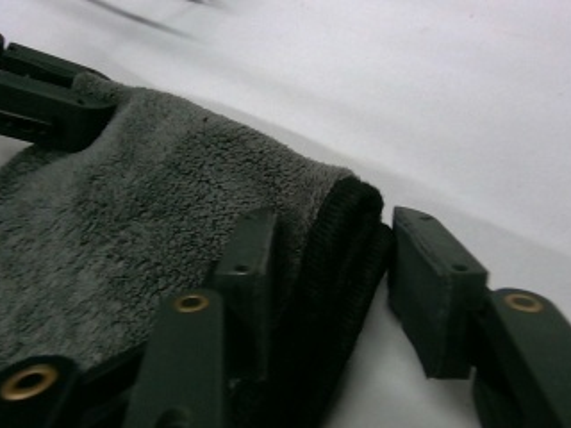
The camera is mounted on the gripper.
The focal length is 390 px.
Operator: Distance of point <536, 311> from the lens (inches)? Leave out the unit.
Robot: 2.4
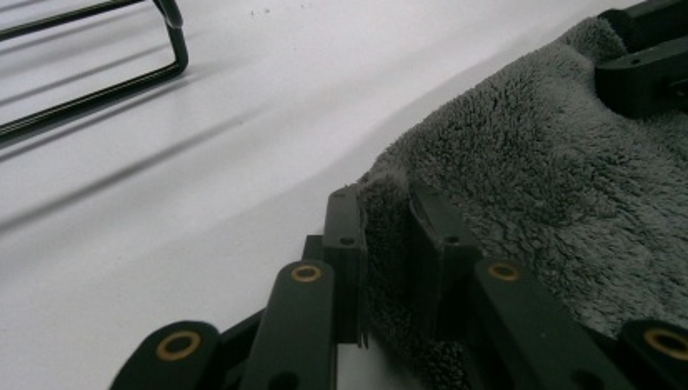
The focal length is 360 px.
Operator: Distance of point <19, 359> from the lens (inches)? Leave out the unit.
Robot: 3.5
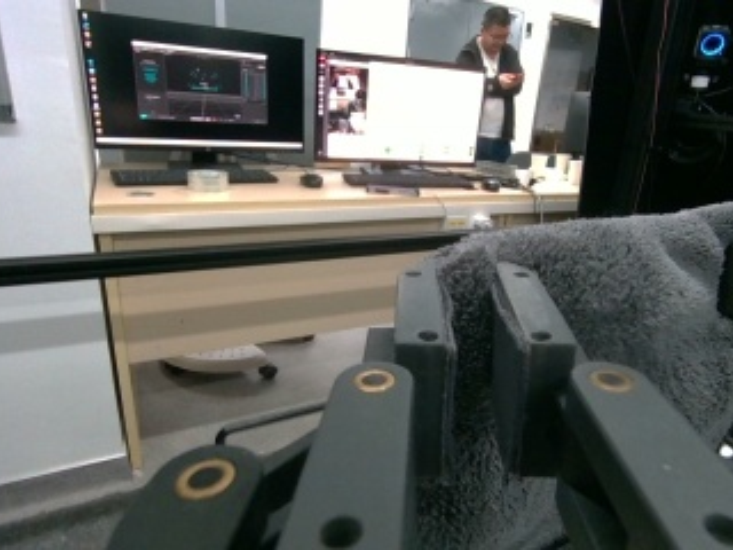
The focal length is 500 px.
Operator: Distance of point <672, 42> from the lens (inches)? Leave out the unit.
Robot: 48.9
